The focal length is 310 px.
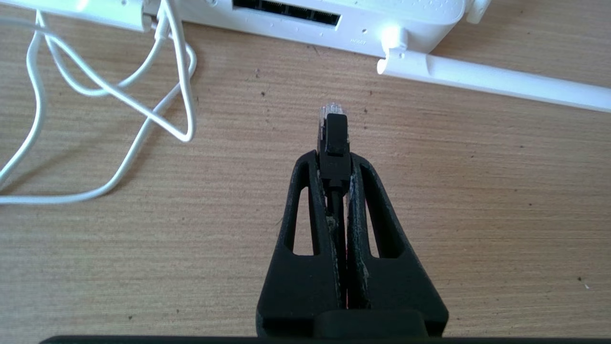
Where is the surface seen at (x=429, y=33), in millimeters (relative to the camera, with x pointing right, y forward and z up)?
(64, 159, 73)

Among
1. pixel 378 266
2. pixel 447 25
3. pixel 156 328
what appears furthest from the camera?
pixel 447 25

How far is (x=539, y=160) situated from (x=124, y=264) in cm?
21.7

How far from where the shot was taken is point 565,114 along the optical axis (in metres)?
0.18

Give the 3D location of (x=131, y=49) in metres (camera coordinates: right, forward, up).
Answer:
(-0.089, 0.159, 0.065)

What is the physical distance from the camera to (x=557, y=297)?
0.503 ft

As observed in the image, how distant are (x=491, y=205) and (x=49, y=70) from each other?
0.23 m

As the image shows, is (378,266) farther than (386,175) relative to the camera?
No

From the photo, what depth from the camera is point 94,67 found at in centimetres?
15.4

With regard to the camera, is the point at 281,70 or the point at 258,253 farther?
the point at 281,70

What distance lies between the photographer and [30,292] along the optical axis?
4.99 inches

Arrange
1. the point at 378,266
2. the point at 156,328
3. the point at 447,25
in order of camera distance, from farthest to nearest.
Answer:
the point at 447,25 → the point at 156,328 → the point at 378,266

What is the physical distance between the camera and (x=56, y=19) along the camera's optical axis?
15.6 cm

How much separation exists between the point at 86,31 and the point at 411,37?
167 mm

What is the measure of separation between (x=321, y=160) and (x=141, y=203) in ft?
0.29

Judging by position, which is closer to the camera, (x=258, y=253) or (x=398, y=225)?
(x=398, y=225)

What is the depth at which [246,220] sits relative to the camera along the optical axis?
14.5cm

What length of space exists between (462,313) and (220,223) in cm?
12.0

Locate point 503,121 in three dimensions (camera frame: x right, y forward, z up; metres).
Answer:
(0.112, 0.176, 0.031)

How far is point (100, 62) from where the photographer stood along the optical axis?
0.509ft

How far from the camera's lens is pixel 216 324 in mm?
132

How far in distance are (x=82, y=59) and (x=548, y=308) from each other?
0.819ft

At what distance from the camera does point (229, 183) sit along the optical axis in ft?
0.49
